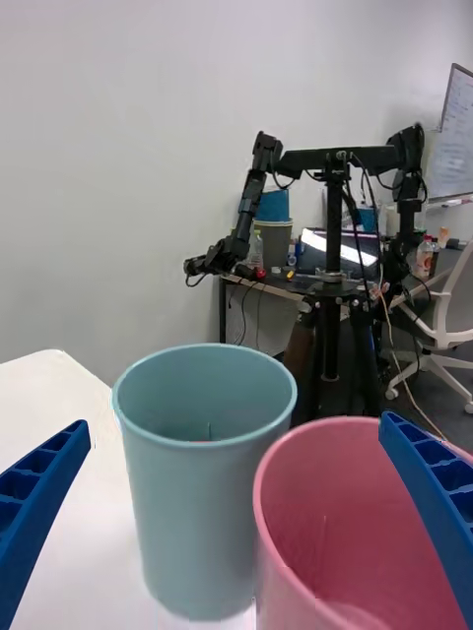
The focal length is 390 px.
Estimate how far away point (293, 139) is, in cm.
204.4
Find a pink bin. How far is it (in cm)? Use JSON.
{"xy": [336, 551], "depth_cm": 33.9}
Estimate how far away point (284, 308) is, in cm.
243.0
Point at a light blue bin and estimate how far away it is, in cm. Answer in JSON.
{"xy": [202, 492], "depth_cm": 30.1}
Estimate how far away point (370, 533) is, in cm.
32.4
